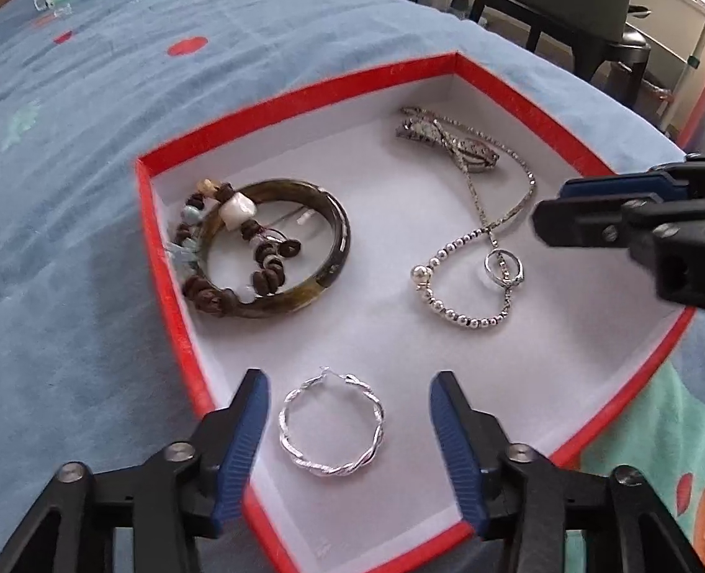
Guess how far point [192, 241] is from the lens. 0.165 m.
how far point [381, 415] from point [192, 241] 0.113 m
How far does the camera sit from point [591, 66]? About 0.672 m from the camera.
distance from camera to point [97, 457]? About 0.118 m from the camera.
